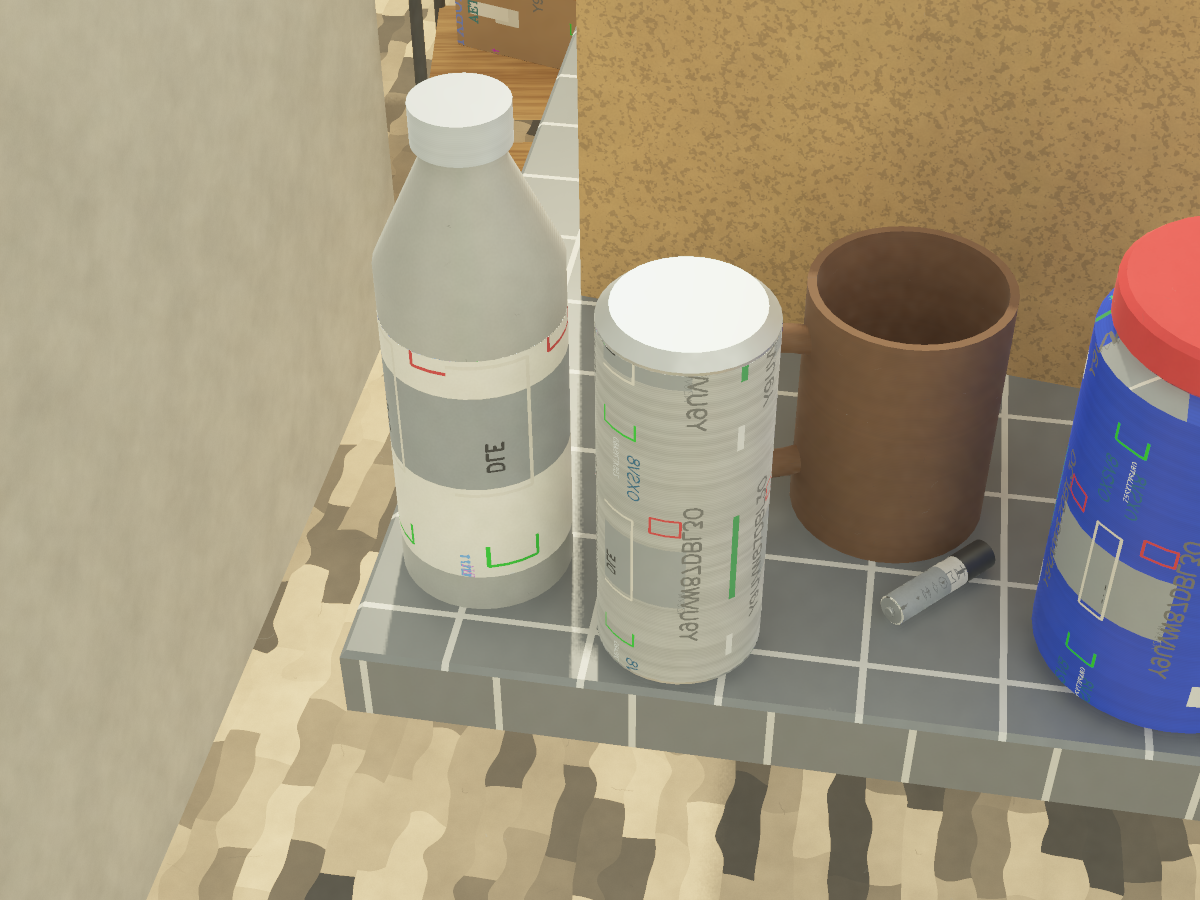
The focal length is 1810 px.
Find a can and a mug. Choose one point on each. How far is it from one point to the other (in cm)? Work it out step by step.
Can: pixel (683, 464), depth ≈ 51.1 cm
Mug: pixel (895, 403), depth ≈ 57.2 cm
Gap in the image plane ≈ 7.2 cm
Depth gap = 57.2 - 51.1 = 6.1 cm
Total distance = sqrt(gap in the image plane^2 + depth gap^2) = sqrt(7.2^2 + 6.1^2) = 9.4 cm
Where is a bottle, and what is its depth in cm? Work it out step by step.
Location: (475, 355)
Opposite edges: (380, 343), (568, 338)
Span in pixels = sqrt((568 - 380)^2 + (343 - 338)^2) = 188 px
Real span ≈ 5.7 cm
Distance from the camera = focal length * real span / span in pixels = 1810 * 5.7 / 188 = 54.9 cm
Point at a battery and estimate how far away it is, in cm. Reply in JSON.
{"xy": [937, 581], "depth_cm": 59.8}
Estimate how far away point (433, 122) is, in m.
0.500
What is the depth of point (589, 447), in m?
0.664
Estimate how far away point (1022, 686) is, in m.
0.576
